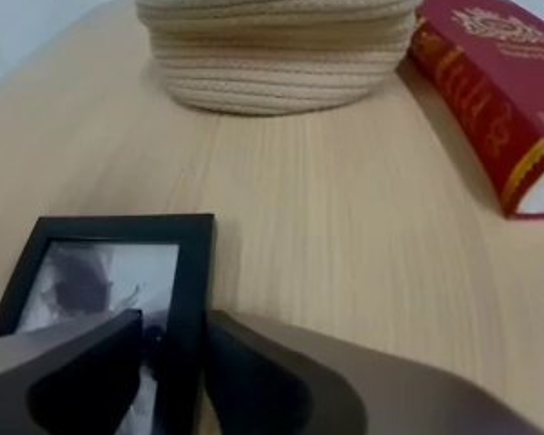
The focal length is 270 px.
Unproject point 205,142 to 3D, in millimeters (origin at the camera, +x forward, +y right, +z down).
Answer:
(189, -46, -54)

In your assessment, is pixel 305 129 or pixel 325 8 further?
pixel 305 129

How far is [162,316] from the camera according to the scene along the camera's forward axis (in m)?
0.107

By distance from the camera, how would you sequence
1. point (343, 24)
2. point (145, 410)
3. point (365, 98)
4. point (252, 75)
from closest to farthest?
point (145, 410)
point (343, 24)
point (252, 75)
point (365, 98)

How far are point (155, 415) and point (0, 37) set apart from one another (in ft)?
4.604

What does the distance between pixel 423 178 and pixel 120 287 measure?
176mm

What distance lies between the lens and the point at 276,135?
0.627 ft

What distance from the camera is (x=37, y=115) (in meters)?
0.230

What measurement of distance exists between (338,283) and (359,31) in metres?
0.143

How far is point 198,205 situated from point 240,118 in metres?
0.085

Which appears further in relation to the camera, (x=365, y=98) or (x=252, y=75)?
(x=365, y=98)

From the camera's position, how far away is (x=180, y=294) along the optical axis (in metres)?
0.112

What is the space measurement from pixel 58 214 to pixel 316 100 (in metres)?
0.203

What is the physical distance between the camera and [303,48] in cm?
16.1

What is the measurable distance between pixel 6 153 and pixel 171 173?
0.701 ft

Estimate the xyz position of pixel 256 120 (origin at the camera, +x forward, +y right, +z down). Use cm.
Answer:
(20.1, -0.9, -7.3)

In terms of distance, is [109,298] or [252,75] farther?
[252,75]

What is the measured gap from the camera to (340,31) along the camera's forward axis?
14.9 centimetres

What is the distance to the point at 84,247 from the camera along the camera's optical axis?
0.113 metres

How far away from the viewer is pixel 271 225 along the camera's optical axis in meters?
0.153

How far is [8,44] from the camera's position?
62.8 cm

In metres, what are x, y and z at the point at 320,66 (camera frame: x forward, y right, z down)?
(0.173, 0.037, -0.098)

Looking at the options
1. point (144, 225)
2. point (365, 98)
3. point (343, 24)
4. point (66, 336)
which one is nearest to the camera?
point (66, 336)
